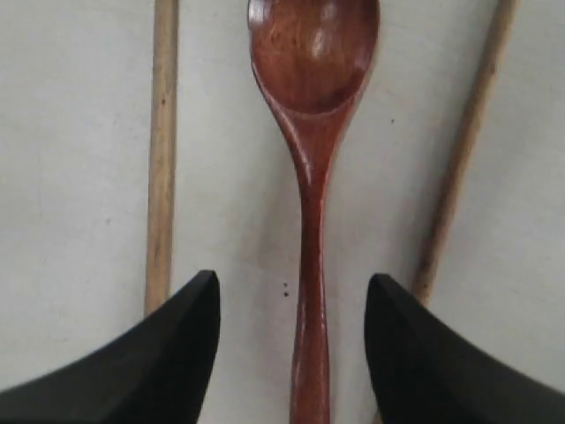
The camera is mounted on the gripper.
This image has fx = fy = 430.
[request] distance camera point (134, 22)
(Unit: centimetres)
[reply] 14 centimetres
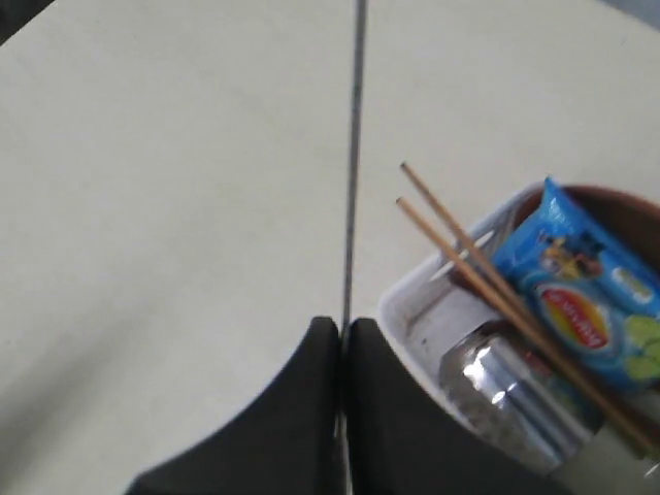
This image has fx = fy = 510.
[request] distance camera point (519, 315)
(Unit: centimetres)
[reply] 32 centimetres
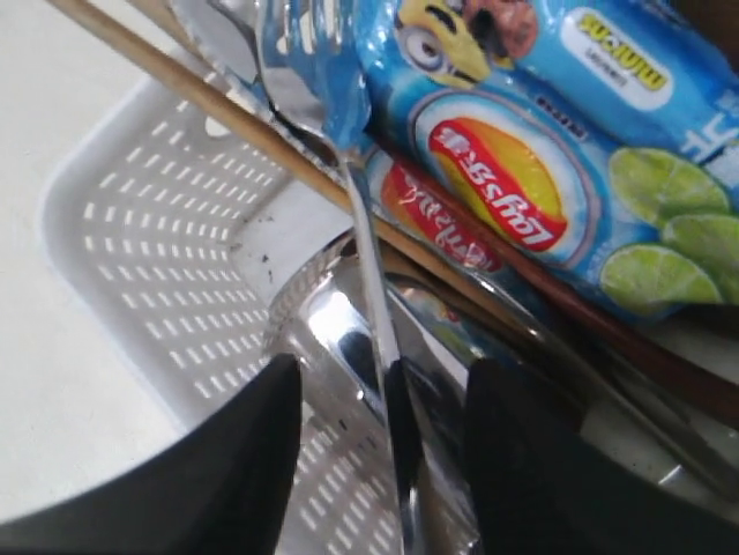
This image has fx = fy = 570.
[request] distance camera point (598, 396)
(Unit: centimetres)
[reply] 17 centimetres
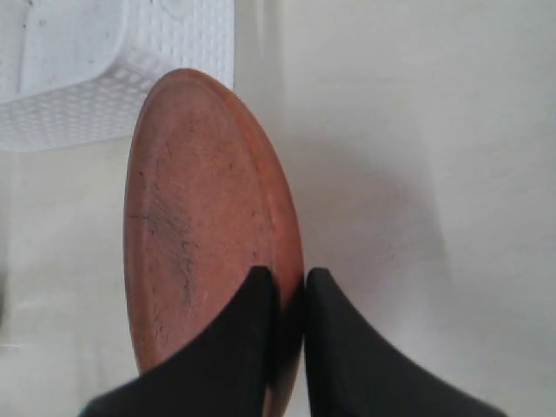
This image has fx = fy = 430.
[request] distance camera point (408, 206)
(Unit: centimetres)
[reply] 19 centimetres
